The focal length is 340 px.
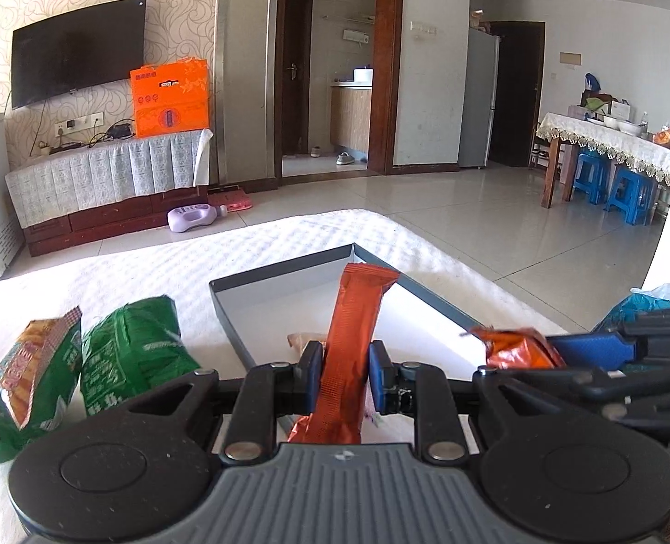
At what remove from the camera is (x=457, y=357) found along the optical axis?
285 mm

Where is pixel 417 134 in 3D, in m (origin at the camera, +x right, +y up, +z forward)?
(0.694, 1.174, 2.705)

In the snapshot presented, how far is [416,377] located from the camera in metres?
0.107

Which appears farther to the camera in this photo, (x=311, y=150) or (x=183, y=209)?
(x=311, y=150)

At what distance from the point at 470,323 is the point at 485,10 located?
530.3cm

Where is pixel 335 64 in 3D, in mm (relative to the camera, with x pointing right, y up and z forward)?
(-9, 2248, 3228)

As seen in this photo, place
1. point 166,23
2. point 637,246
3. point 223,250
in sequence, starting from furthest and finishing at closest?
point 637,246
point 166,23
point 223,250

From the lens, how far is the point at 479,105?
2885mm

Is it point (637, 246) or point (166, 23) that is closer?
point (166, 23)

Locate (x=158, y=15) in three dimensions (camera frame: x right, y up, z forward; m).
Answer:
(-1.096, 1.554, 1.436)

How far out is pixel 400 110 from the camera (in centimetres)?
252.5

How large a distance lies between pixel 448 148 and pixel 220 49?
217.4 centimetres

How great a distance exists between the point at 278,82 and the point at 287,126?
144.3 centimetres

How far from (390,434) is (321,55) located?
12.382 feet

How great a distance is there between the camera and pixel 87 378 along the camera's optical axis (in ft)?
0.626

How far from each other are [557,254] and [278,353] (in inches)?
69.49

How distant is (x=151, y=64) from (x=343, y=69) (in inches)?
90.44

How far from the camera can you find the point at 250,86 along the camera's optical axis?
6.303 ft

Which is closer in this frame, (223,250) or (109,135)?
(223,250)

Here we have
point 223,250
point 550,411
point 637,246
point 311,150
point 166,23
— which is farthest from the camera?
point 311,150

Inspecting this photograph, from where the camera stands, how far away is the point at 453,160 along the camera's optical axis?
119.34 inches

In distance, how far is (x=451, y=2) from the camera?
7.136 ft

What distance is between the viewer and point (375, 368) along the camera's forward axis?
0.130 m
